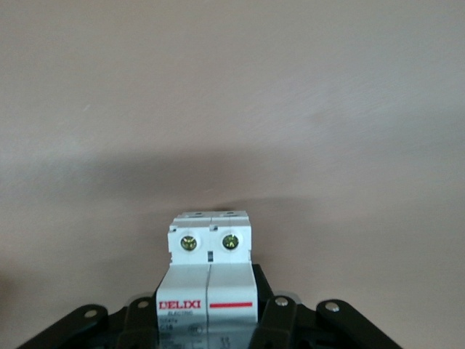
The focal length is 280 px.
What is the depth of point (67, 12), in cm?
17.4
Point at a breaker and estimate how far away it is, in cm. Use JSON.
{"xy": [207, 289], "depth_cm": 10.7}
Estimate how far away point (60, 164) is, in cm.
18.4
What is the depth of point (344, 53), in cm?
17.2
